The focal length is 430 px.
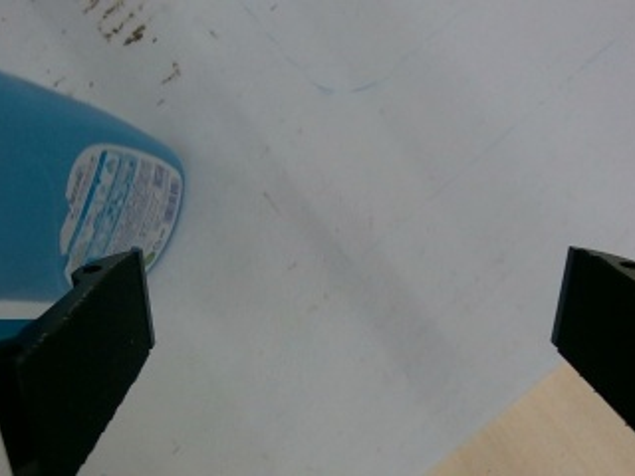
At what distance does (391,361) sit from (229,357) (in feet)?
0.318

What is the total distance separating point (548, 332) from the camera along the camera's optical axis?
258 millimetres

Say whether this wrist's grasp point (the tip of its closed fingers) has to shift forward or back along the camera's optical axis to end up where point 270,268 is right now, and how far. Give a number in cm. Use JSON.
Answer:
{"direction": "forward", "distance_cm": 14.4}

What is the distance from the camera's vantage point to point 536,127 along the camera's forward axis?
0.259 metres

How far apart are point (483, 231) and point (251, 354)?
15.6cm

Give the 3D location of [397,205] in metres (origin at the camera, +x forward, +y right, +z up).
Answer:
(0.257, 0.047, 0.019)

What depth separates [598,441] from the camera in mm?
259

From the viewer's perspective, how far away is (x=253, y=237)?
0.842 feet

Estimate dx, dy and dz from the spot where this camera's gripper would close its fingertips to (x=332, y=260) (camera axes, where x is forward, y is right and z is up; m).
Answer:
(0.144, 0.003, -0.007)

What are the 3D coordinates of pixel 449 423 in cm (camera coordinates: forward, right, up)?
(25.7, 7.8, -11.0)

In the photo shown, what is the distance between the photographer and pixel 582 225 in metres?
0.259

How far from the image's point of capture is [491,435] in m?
0.258

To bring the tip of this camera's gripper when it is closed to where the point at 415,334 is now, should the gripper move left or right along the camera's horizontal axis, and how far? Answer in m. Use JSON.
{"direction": "right", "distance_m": 0.052}

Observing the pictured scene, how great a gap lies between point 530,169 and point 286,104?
0.493ft

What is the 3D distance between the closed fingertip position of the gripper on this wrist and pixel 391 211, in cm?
15.1

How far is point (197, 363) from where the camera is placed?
25.6 centimetres

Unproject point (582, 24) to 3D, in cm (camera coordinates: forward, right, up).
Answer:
(25.9, 15.8, 12.7)

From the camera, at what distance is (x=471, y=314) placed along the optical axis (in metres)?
0.258

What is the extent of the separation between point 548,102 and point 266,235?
0.185 m

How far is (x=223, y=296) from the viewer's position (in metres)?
0.257

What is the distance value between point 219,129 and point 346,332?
0.143 meters
